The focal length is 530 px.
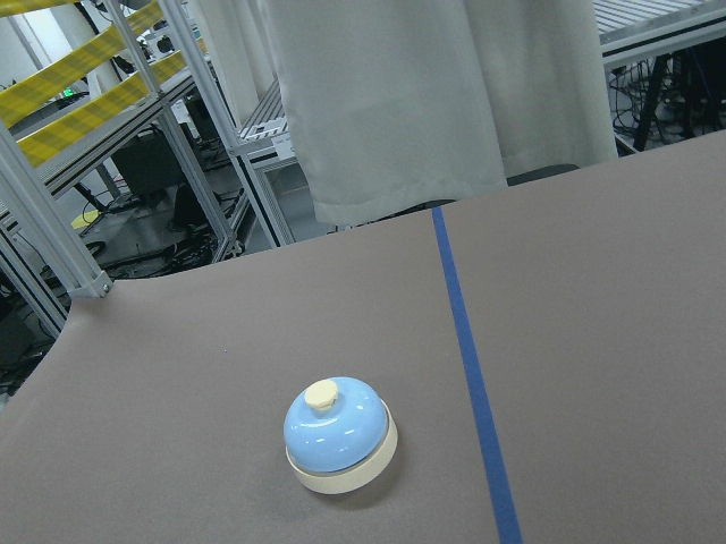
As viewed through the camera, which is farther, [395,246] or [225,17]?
[225,17]

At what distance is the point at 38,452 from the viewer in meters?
0.407

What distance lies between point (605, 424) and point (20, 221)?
0.550 meters

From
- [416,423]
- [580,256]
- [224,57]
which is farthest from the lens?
[224,57]

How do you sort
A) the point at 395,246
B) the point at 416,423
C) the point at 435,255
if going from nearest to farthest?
1. the point at 416,423
2. the point at 435,255
3. the point at 395,246

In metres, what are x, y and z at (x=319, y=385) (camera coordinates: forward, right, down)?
(0.302, -0.025, 0.064)

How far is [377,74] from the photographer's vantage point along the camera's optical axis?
1015 mm

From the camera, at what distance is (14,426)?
1.461 ft

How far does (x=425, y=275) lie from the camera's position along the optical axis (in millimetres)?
448

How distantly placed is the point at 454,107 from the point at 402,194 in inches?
8.73

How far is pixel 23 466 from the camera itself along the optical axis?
39.9 centimetres

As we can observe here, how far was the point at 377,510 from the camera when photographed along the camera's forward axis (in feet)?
0.907

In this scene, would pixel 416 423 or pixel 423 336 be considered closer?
pixel 416 423

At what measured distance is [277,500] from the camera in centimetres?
30.1

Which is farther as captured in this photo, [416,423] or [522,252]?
[522,252]

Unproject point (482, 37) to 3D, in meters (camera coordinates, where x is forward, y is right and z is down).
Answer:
(0.980, 0.223, -0.440)

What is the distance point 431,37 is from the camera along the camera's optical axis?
94.3 centimetres

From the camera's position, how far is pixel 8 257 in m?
1.273

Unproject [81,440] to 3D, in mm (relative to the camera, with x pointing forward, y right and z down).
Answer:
(404, -217, 128)

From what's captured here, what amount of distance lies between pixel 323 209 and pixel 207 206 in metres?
1.431

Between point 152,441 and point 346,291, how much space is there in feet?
0.634

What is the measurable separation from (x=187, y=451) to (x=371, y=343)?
0.486 ft

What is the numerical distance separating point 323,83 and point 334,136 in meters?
0.104
